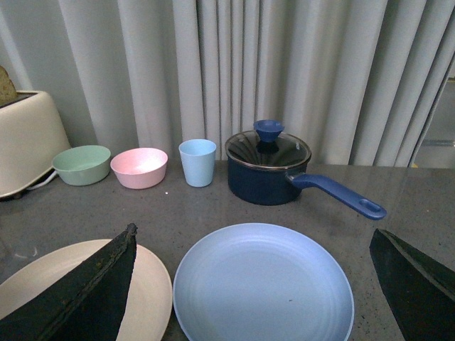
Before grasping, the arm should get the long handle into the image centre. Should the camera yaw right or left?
Right
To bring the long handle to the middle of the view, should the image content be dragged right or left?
Left
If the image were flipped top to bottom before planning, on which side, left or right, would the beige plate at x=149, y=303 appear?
Left
